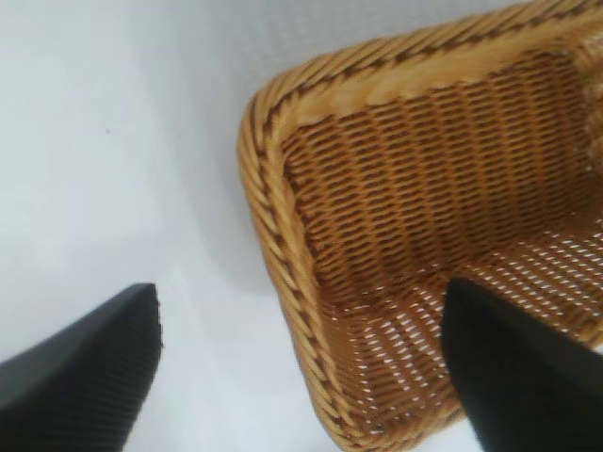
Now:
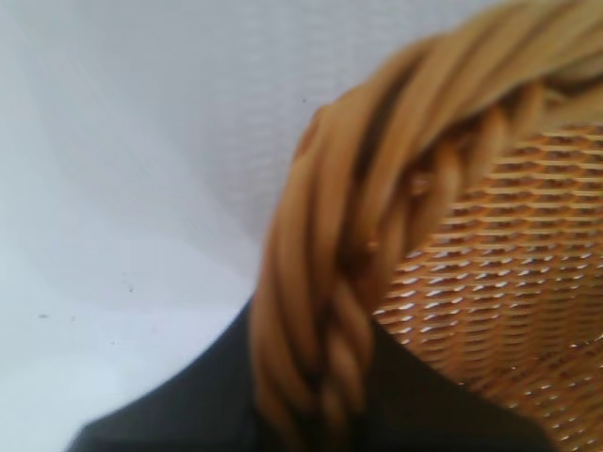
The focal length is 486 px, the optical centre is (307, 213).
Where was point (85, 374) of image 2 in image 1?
[137, 184]
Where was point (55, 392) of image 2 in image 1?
[110, 191]
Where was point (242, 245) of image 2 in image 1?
hidden
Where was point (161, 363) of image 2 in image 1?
[194, 198]
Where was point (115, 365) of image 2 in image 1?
[161, 185]
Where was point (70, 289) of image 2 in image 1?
[148, 107]
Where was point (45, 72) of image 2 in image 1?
out of view
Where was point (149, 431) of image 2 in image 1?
on the gripper
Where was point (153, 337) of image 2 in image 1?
[195, 172]
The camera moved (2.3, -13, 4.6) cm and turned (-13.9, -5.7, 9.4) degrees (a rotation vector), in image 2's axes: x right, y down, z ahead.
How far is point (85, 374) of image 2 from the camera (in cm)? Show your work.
Match in image 1: (137, 184)
Lens distortion: small
With the camera's turn undone = (137, 184) rotated by (13.9, 5.7, -9.4) degrees = (172, 90)
Disparity in y = 90 - 374 = -284 px
Pixels from centre = 90 - 213 = -123 px
Depth = (focal length * move down - pixels from centre * move ahead) / disparity = (486 * (-13) - (-123) * 4.6) / (-284) = (-6318 - (-565.8)) / (-284) = -5752.2 / (-284) = 20.3 cm
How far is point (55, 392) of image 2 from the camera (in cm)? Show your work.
Match in image 1: (110, 191)
Lens distortion: small
With the camera's turn undone = (110, 191) rotated by (13.9, 5.7, -9.4) degrees = (148, 102)
Disparity in y = 102 - 392 = -290 px
Pixels from centre = 102 - 213 = -111 px
Depth = (focal length * move down - pixels from centre * move ahead) / disparity = (486 * (-13) - (-111) * 4.6) / (-290) = (-6318 - (-510.6)) / (-290) = -5807.4 / (-290) = 20.0 cm
